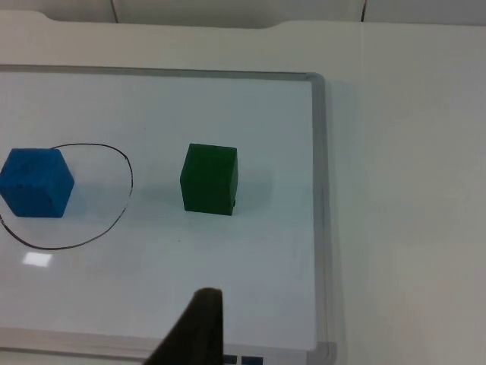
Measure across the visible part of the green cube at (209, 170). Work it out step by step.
True size ≈ 6.8 cm
Opposite edges: (205, 212), (212, 145)
Size in the image = sqrt((212 - 205)^2 + (212 - 145)^2) = 67 px
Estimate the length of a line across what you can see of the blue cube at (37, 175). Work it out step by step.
True size ≈ 6.9 cm
Opposite edges: (37, 148), (37, 217)
Size in the image = 217 - 148 = 69 px
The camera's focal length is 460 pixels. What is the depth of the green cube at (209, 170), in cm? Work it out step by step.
Distance = focal length * true size / size in the image = 460 * 6.8 / 67 = 46.7 cm
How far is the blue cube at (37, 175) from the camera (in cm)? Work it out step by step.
Distance = focal length * true size / size in the image = 460 * 6.9 / 69 = 46.0 cm
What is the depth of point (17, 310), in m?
0.415
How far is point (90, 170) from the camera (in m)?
0.520
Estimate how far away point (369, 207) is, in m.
0.476
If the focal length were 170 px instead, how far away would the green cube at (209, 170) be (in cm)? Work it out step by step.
Distance = focal length * true size / size in the image = 170 * 6.8 / 67 = 17.3 cm
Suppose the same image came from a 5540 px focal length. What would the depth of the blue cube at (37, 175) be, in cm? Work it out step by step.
Distance = focal length * true size / size in the image = 5540 * 6.9 / 69 = 554.0 cm
